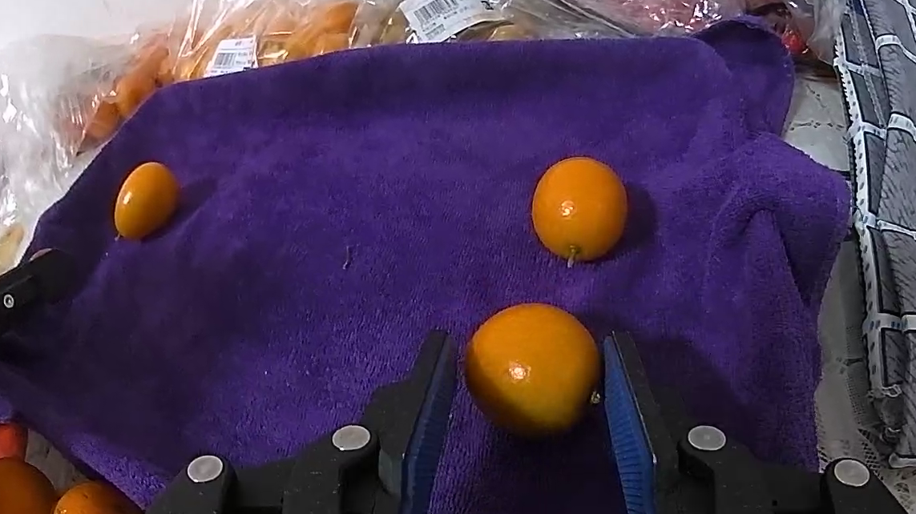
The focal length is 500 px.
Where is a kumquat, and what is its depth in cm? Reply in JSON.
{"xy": [533, 367], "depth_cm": 10.8}
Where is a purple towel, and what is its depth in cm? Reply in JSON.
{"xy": [359, 155], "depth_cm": 21.9}
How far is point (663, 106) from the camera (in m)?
0.195
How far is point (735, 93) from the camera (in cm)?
17.2
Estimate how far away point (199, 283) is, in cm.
17.5
